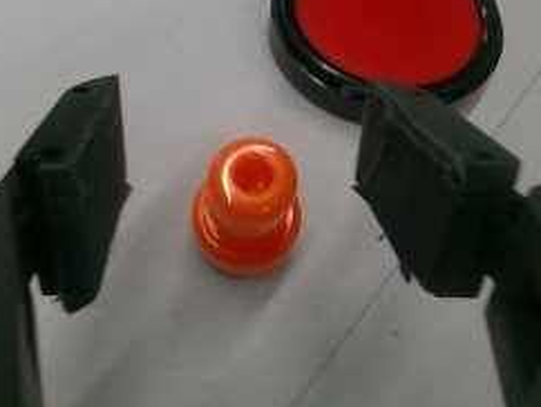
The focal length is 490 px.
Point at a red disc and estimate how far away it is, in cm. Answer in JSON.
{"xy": [385, 10], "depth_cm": 14.4}
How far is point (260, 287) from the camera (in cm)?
11.9
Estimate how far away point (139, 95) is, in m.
0.144
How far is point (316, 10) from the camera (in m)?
0.144
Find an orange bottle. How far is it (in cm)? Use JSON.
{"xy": [244, 211], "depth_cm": 9.2}
